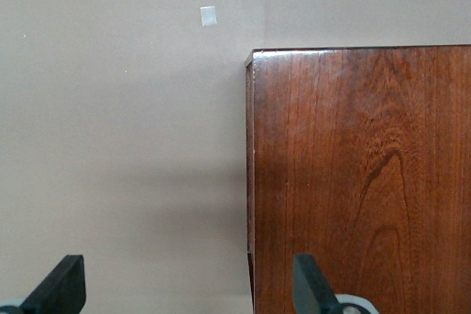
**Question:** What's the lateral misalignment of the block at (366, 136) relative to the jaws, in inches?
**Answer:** For the block at (366, 136): 7.1 in to the right.

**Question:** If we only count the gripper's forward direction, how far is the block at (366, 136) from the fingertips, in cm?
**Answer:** 23.1 cm forward.

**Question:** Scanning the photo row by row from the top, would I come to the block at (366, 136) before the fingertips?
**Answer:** Yes.

